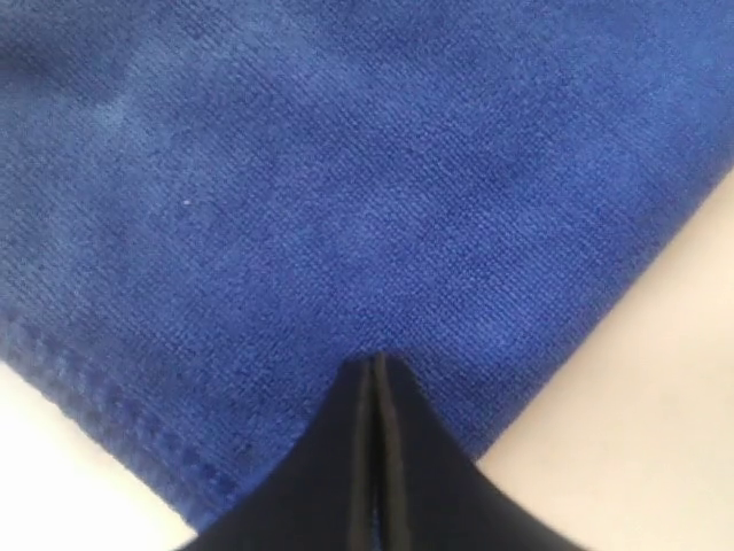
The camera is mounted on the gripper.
How far does the camera sit from pixel (x=487, y=342) in cm? Answer in JSON.
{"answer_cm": 12.0}

Say the depth of the stitched hem at (x=102, y=412). Use cm. Answer in JSON.
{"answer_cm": 11.5}

Could you tell me how far apart pixel (x=196, y=139) and the stitched hem at (x=102, y=412) really are in cm? Answer in JSON.
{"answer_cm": 5.9}

So how far away from us is pixel (x=583, y=118) in this picture in cm? Answer in JSON.
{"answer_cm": 12.7}

Is pixel (x=207, y=311) less than 16 cm out from the lens? Answer in JSON.
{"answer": true}

How far off is pixel (x=196, y=139) from whoever took this picture in cm? Answer in JSON.
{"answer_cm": 12.0}

